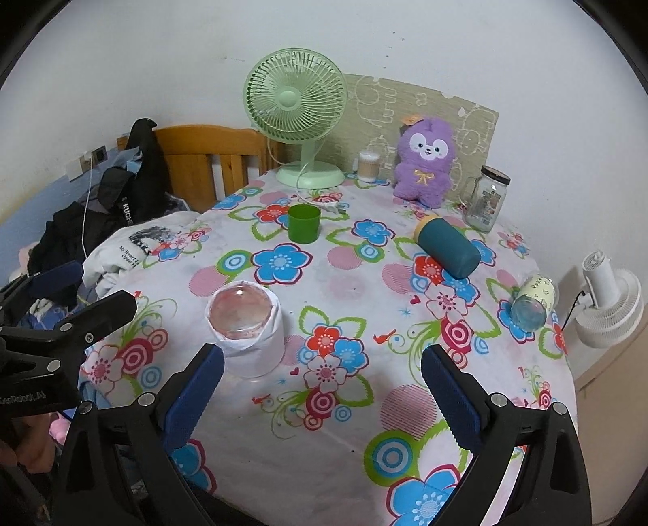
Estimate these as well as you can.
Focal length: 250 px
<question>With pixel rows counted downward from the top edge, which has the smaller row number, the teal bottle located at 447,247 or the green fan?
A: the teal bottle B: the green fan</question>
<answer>B</answer>
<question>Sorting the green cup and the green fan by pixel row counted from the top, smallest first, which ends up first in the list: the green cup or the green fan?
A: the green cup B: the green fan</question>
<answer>B</answer>
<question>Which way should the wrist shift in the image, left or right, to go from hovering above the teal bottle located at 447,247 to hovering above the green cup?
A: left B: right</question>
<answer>A</answer>
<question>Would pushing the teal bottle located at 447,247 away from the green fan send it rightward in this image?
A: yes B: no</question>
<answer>A</answer>
